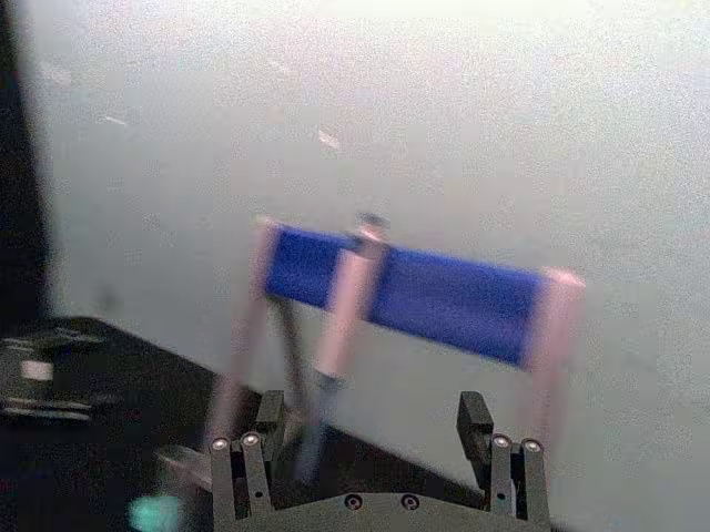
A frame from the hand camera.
<question>Judge whether the point at [407, 377] lies more than 920 millimetres away from the camera.</question>
<answer>No</answer>
<question>Can you estimate how far the point at [69, 198] is from the point at [403, 275], in millimetres?</question>
<answer>roughly 776 millimetres</answer>
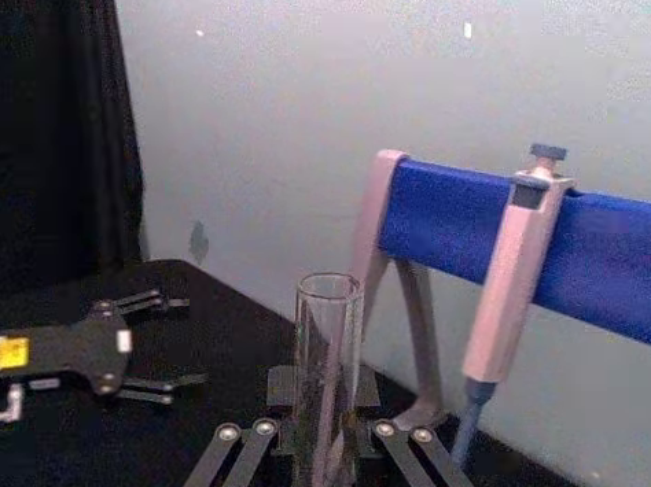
<question>Judge whether the point at [398, 174] lies more than 800 millimetres away from the camera.</question>
<answer>No</answer>
<question>Can you estimate how far the point at [263, 82] is from the point at [500, 242], in millimetres?</question>
<answer>roughly 449 millimetres</answer>
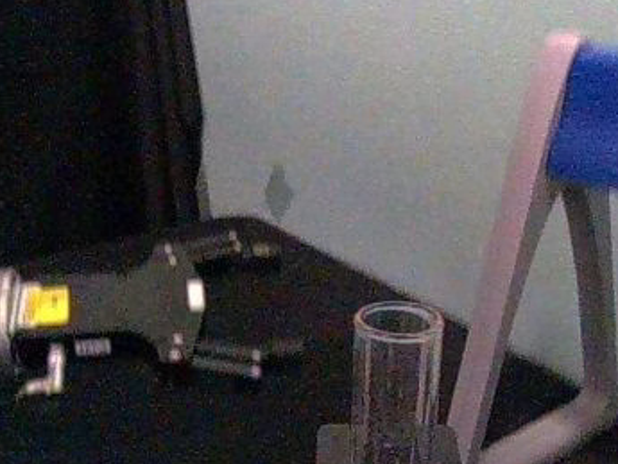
<question>Judge whether the point at [156, 4] lies more than 500 millimetres away from the camera.</question>
<answer>Yes</answer>
<question>Can you estimate how far the point at [88, 163] is from the point at [51, 373], in millimetres?</question>
<answer>roughly 670 millimetres</answer>
